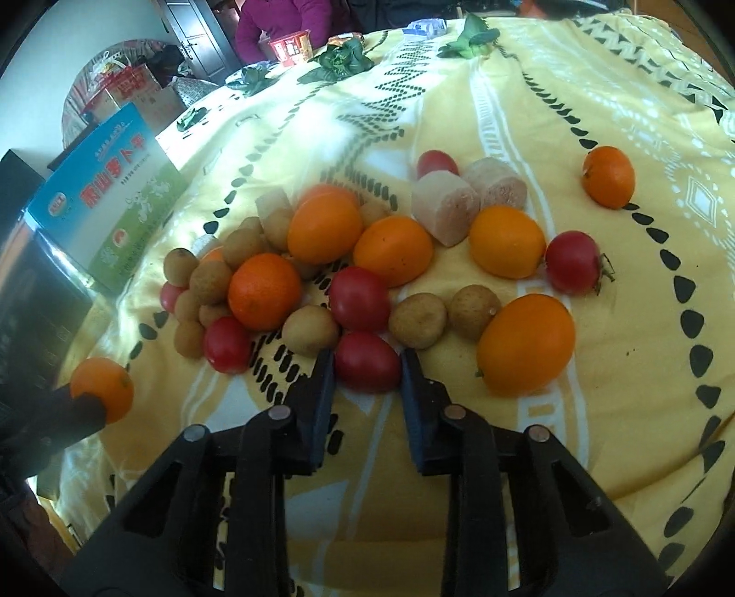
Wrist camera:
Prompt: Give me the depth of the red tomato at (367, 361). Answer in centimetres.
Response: approx. 10.5 centimetres

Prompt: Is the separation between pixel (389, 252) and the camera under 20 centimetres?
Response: yes

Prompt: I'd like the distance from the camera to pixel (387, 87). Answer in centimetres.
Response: approx. 29.6 centimetres

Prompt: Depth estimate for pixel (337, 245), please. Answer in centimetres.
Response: approx. 13.6 centimetres

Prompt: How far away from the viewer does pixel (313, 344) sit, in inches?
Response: approx. 4.8 inches

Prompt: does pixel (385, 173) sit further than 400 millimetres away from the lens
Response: no

